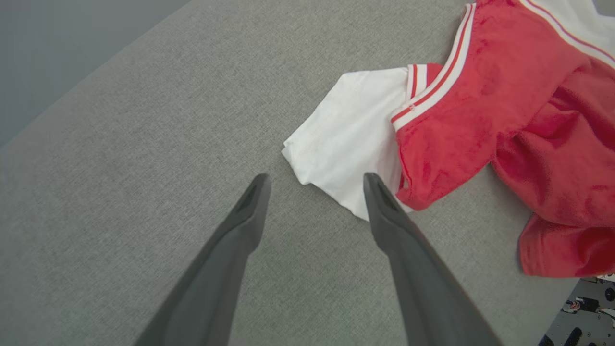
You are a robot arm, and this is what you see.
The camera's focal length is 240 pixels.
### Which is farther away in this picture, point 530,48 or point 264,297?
Point 530,48

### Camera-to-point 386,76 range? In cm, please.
20 cm

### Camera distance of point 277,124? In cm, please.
20 cm

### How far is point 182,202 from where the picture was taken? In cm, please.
18 cm

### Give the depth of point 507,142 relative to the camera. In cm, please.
19 cm

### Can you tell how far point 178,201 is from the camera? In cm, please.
18 cm

